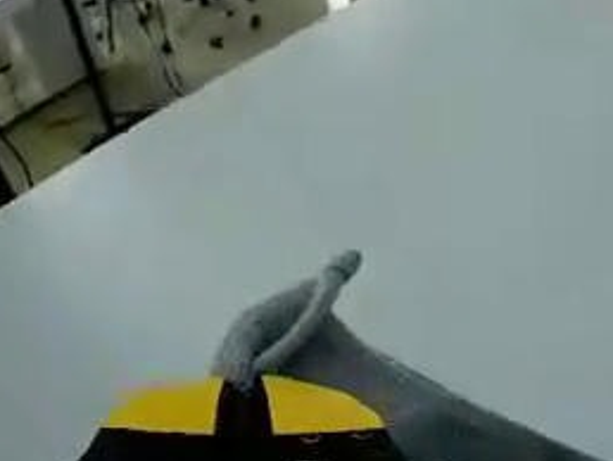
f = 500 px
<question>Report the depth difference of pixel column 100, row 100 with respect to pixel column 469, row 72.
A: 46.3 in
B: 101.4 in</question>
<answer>A</answer>
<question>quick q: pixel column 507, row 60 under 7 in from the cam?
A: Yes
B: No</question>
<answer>B</answer>
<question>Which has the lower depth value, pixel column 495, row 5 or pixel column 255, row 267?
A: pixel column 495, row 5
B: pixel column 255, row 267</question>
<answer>B</answer>
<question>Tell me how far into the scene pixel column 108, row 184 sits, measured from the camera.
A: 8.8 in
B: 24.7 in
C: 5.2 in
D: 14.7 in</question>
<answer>D</answer>
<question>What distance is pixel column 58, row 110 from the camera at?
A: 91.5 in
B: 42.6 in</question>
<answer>A</answer>
